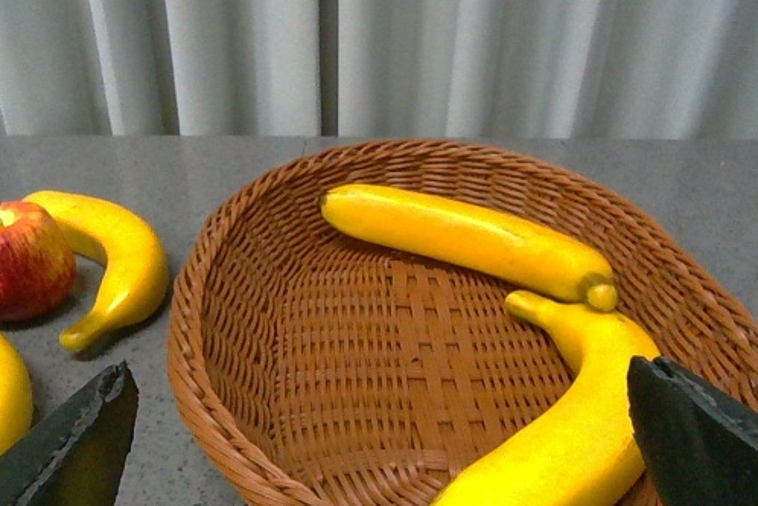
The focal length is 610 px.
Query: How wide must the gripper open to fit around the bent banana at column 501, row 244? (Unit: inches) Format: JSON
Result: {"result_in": 1.5}
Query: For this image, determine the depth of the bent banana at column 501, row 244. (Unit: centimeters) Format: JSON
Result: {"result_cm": 36.0}
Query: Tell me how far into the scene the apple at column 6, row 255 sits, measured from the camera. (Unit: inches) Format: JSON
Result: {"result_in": 13.5}
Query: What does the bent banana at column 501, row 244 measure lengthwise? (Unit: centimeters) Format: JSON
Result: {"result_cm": 17.9}
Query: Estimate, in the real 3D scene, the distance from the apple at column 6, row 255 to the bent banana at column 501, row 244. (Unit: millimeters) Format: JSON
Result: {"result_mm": 286}
